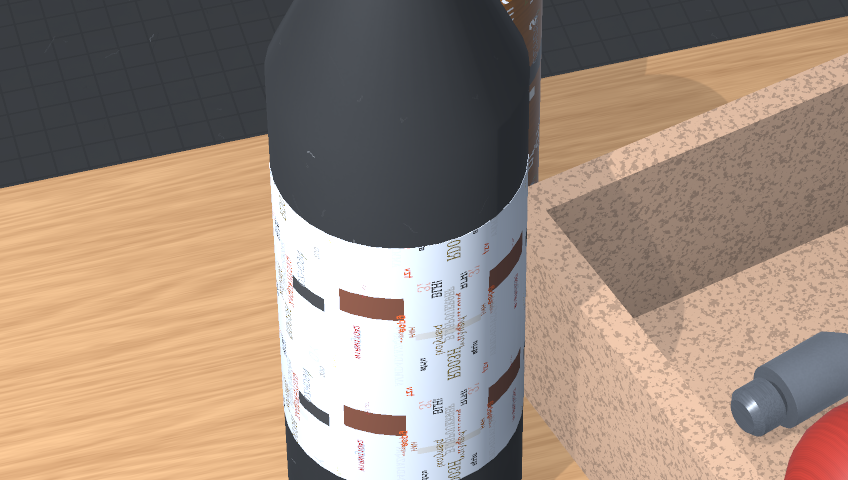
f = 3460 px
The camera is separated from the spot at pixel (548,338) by 111 cm.
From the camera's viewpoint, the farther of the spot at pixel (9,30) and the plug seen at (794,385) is the spot at pixel (9,30).
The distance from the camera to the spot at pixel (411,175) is 97 cm.
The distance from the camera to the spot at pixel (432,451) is 106 cm.
